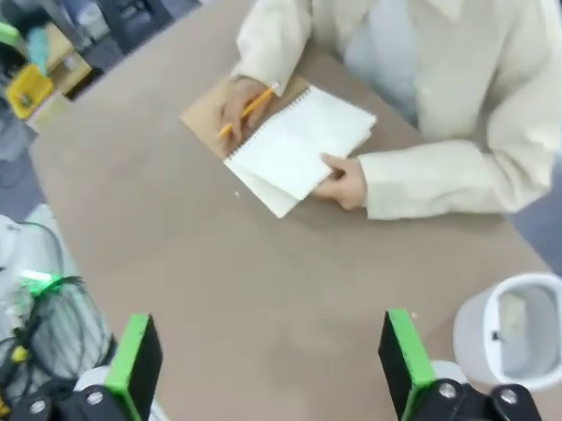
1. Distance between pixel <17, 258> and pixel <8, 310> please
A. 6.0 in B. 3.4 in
A
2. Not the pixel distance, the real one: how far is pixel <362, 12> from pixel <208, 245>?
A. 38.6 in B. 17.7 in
B
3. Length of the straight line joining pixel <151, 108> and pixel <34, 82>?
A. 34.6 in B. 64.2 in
B
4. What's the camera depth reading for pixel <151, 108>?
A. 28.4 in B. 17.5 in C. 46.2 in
A
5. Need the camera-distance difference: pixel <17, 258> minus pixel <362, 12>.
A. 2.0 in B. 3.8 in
B
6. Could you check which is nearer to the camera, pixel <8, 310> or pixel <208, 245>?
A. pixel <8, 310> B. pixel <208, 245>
B
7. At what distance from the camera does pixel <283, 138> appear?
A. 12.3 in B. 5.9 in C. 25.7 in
C
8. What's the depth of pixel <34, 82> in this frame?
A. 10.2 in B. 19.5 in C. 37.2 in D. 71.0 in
D
